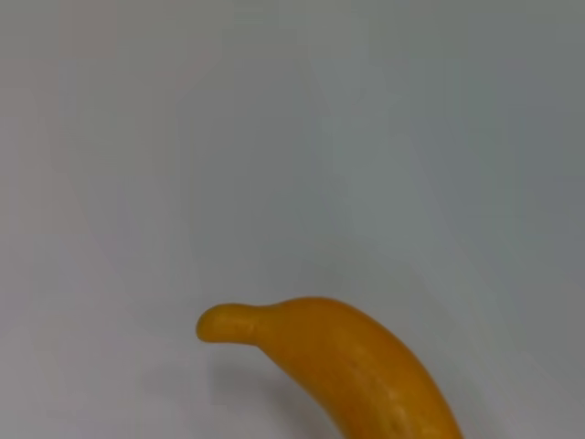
Question: Tell me how far into the scene point [210, 230] sits, measured from the camera. Round it.
Answer: ~12 in

Question: Given 30 in, is point [186, 244] nearer the camera than that?
Answer: yes

